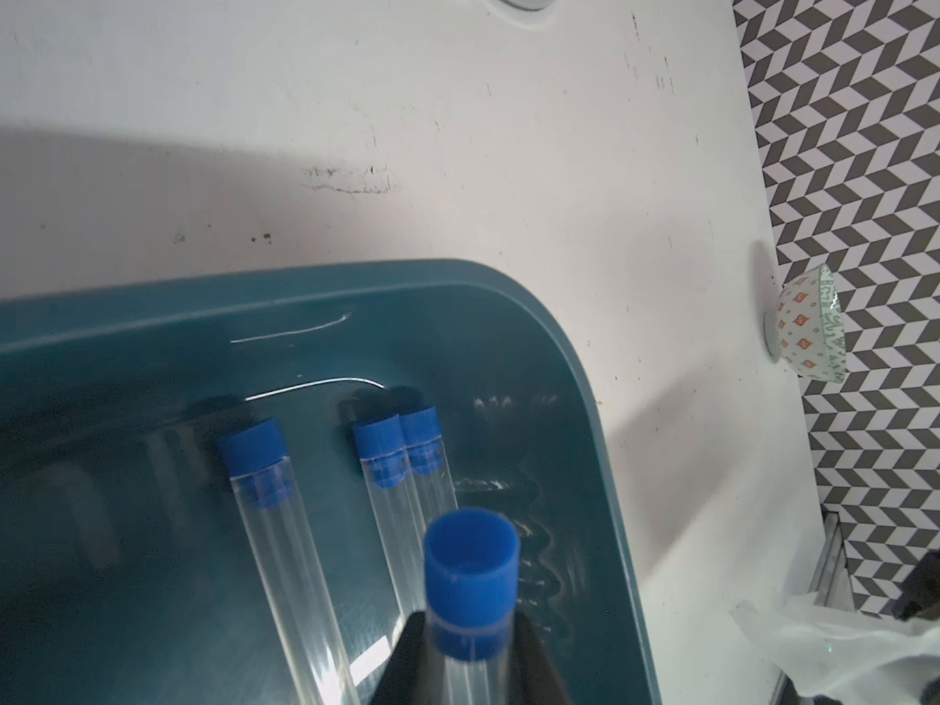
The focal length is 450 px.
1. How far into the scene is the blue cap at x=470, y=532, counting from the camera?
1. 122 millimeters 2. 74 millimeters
2.
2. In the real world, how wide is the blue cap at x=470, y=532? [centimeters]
1.4 centimeters
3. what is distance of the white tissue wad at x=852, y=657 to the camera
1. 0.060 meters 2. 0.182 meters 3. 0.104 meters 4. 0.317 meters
2.
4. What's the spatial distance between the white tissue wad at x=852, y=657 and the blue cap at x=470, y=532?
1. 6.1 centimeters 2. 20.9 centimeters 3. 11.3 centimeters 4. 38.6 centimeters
2.
